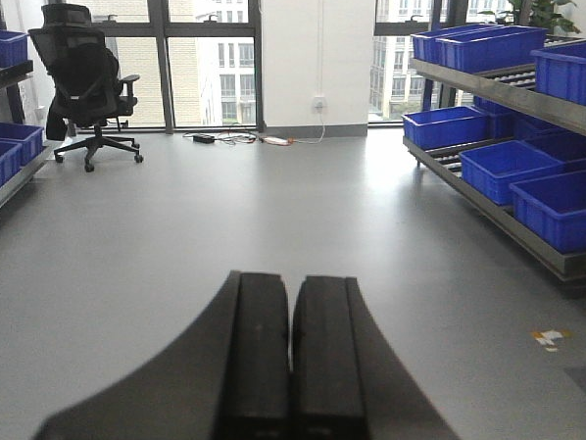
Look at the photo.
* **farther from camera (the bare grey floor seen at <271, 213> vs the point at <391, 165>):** The point at <391, 165>.
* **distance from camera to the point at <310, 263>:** 7.0 feet.
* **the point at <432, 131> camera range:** 10.0 feet.
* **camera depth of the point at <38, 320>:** 5.8 feet.
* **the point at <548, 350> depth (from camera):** 5.4 feet.
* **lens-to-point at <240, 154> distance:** 11.9 feet.
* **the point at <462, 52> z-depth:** 8.4 feet.
